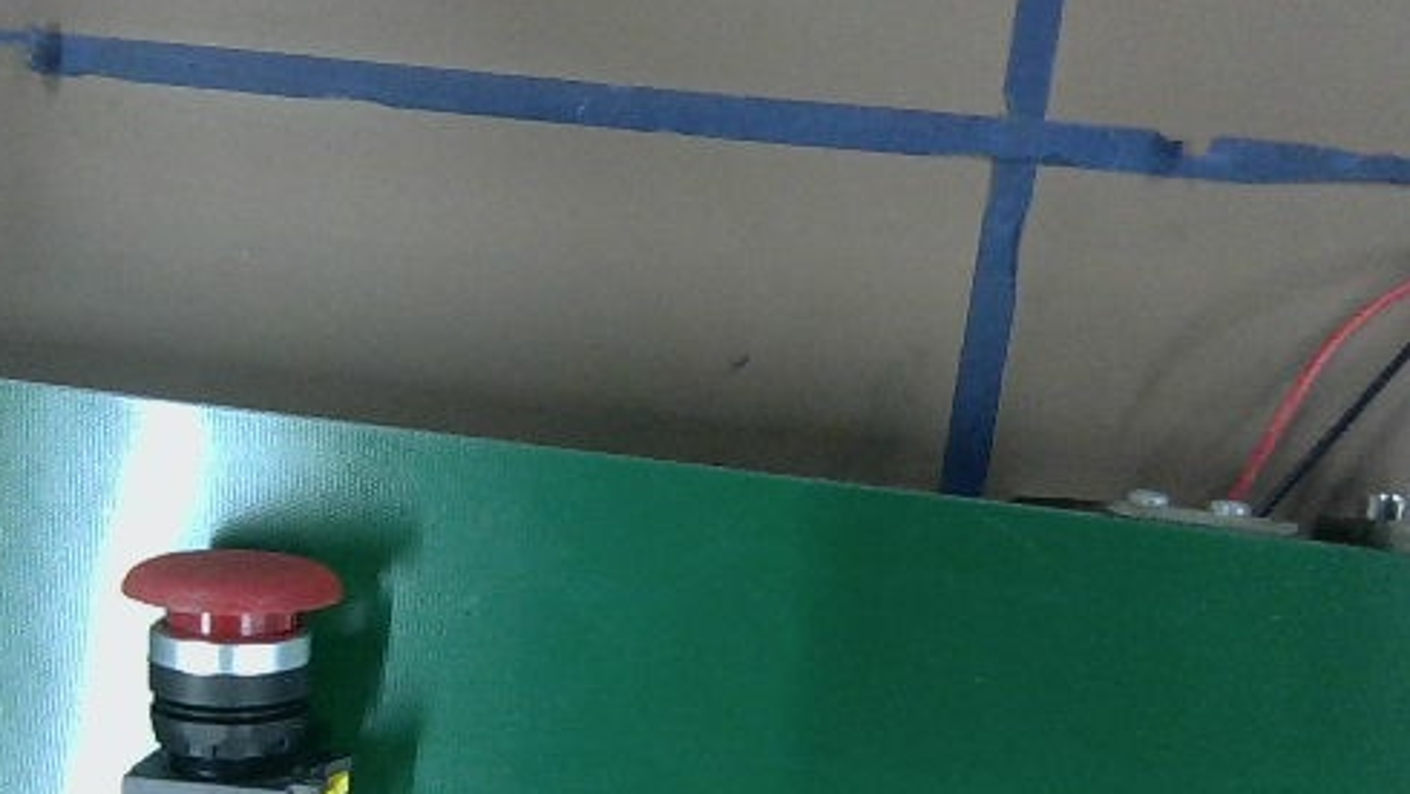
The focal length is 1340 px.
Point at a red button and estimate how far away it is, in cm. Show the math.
Pixel: (223, 594)
Endpoints: (128, 595), (340, 595)
Apparent size = 340 - 128 = 212 px
Real size ≈ 3.8 cm
Distance = focal length * real size / apparent size = 1340 * 3.8 / 212 = 24.0 cm
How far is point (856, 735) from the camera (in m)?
0.25
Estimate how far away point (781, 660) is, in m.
0.25
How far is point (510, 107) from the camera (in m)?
0.32
